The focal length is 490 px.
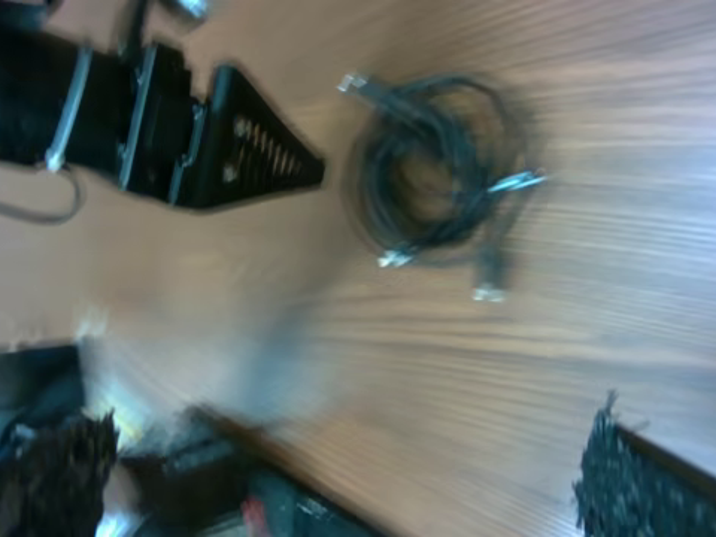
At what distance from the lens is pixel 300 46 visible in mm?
481

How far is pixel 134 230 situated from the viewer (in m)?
0.789

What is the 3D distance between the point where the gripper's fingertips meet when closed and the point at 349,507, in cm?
39.7

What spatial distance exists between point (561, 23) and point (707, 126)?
0.109 m

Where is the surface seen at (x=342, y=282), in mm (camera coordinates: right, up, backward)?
(-14, -13, -446)

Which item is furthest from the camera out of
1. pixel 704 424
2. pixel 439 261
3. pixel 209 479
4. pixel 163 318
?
pixel 163 318

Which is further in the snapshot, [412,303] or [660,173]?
[412,303]

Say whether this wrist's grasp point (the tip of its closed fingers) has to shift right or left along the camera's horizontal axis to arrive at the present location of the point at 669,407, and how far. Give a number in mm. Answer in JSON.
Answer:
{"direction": "right", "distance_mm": 173}

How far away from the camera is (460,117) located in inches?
13.96

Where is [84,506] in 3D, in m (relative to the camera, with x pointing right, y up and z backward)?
(-0.048, -0.042, -0.084)

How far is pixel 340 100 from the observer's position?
0.442 meters

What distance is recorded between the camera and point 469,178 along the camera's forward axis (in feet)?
1.146

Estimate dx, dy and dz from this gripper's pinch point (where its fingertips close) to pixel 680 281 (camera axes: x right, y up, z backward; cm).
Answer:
(17.6, 2.8, -16.6)

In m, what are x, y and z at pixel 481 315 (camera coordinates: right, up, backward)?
(0.088, -0.033, -0.347)

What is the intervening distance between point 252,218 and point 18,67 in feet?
1.196

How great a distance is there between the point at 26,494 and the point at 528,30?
35.1 centimetres

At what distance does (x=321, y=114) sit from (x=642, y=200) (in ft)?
0.958

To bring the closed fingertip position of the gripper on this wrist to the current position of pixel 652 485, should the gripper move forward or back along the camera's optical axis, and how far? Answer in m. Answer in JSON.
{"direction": "back", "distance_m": 0.020}

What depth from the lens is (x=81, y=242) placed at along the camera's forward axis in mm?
888

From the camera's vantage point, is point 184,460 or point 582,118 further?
point 184,460

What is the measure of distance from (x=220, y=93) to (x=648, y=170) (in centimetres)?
23.2

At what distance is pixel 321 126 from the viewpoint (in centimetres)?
46.2

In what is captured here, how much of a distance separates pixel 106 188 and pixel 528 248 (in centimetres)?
82.1

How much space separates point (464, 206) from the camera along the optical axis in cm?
35.3

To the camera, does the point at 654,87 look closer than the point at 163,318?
Yes

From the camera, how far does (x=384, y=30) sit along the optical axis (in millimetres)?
404

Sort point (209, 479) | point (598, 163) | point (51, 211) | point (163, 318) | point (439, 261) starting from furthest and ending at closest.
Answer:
point (51, 211)
point (163, 318)
point (209, 479)
point (439, 261)
point (598, 163)
